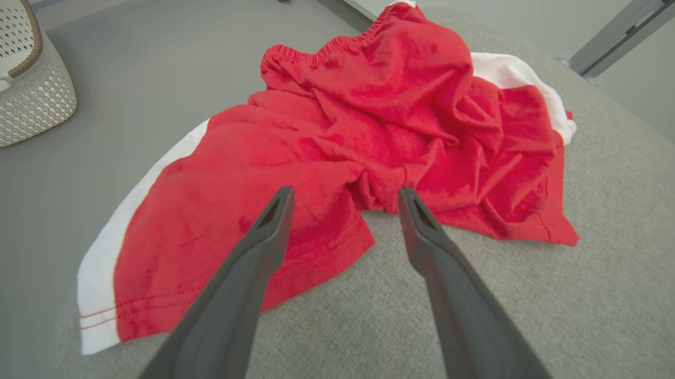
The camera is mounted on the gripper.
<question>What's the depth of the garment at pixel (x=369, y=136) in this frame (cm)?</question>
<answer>In camera coordinates, the garment at pixel (x=369, y=136) has a depth of 13.5 cm.</answer>
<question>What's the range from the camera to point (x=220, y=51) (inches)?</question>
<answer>The estimated depth of point (x=220, y=51) from the camera is 24.7 in.</answer>
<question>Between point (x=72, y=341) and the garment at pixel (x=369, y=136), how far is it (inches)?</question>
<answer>The direct distance between the garment at pixel (x=369, y=136) and point (x=72, y=341) works out to 6.9 in.</answer>
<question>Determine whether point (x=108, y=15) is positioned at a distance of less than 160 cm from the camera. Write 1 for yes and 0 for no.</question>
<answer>1</answer>
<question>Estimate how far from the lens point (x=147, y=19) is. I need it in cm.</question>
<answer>Measured from the camera, point (x=147, y=19) is 64.6 cm away.</answer>
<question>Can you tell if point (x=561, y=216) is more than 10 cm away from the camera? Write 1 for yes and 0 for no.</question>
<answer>1</answer>
